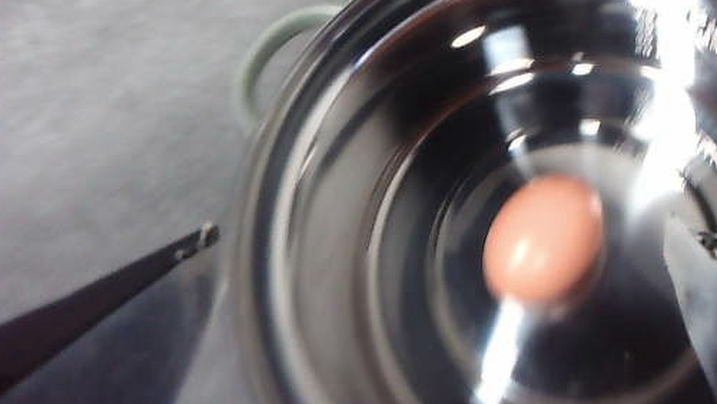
required jaw opening for the egg at (544, 238): 47 millimetres
